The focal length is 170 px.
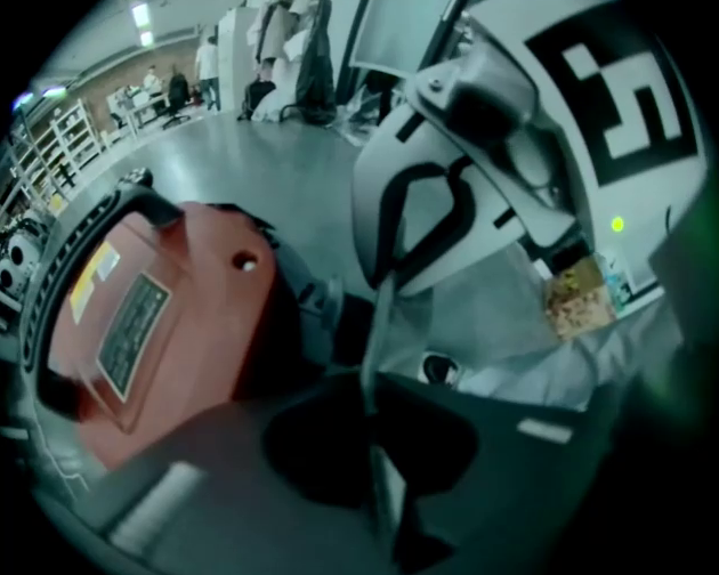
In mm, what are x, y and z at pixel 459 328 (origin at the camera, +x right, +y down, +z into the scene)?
(346, 140, 540)

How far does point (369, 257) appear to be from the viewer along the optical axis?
102 millimetres

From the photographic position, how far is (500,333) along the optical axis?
1.903ft

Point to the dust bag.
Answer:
(381,326)

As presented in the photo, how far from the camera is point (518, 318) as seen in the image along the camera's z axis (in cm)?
63.9

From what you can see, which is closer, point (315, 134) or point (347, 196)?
point (347, 196)

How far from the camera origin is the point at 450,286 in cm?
59.3

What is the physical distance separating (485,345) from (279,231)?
2.797ft

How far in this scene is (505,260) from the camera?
756 mm

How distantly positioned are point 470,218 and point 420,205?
2.184 feet

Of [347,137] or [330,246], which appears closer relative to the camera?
[330,246]

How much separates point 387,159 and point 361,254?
5.4 cm

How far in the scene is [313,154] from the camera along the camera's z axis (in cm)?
76.3

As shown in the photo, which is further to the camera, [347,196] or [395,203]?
[347,196]

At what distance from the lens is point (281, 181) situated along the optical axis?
2.107 feet

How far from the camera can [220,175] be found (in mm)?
601

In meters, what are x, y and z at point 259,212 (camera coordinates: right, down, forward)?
(-0.370, -0.279, 0.561)

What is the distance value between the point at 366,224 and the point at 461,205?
5.2cm
